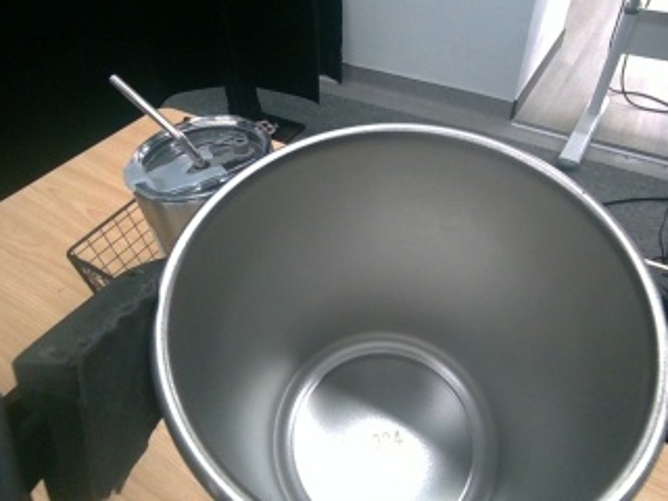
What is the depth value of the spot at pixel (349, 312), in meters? 0.116
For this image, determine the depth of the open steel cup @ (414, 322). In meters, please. 0.116
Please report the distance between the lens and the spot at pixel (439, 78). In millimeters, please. 1809
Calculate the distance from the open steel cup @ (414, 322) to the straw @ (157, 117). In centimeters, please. 21.5
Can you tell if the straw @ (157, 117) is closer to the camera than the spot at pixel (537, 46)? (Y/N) Y
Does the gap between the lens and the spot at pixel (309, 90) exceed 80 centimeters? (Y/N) Y
